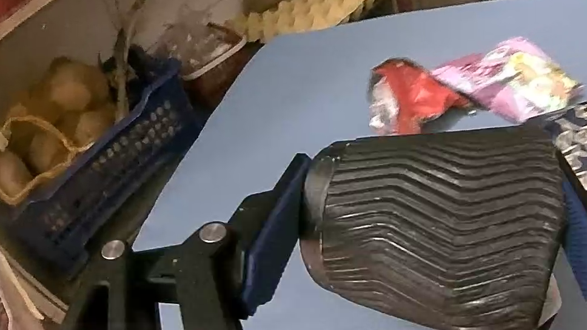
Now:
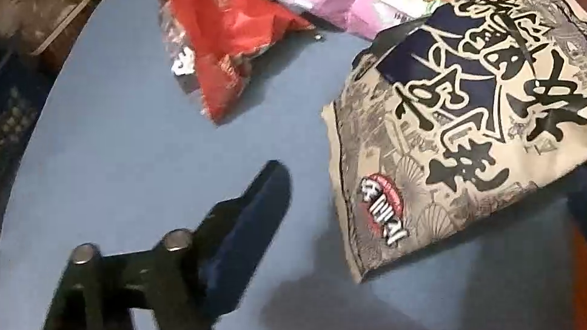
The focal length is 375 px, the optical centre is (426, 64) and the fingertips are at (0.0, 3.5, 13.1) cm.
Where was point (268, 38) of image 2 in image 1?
[440, 109]
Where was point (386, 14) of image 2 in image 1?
[522, 103]
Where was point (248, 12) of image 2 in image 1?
[428, 90]
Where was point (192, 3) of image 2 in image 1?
[394, 79]
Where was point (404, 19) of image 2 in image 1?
[537, 110]
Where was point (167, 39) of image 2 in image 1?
[373, 101]
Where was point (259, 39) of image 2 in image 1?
[434, 109]
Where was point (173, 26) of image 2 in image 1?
[381, 94]
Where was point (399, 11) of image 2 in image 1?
[531, 102]
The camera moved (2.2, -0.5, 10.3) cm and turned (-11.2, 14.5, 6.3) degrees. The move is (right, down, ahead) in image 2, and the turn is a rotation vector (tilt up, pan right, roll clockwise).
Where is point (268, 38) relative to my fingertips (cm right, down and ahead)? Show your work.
In image 1: (440, 109)
Lens distortion: too large to triangulate
Estimated depth ≈ 18.6 cm
Right of the camera ≈ -8.4 cm
Down from the camera ≈ -1.4 cm
Offset = (right, down, depth) − fingertips = (-8.4, -1.4, 18.6) − (0.0, 3.5, 13.1) = (-8.4, -4.9, 5.5) cm
Between the fingers? no
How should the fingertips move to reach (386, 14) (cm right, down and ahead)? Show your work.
In image 1: (522, 103)
Lens distortion: too large to triangulate
Estimated depth ≈ 19.3 cm
Right of the camera = (x − centre x) × depth / focal length = (386 − 426) × 19.3 / 375 = -2.1 cm
Down from the camera = (y − centre y) × depth / focal length = (14 − 64) × 19.3 / 375 = -2.6 cm
Offset = (right, down, depth) − fingertips = (-2.1, -2.6, 19.3) − (0.0, 3.5, 13.1) = (-2.1, -6.1, 6.2) cm
Between the fingers? no
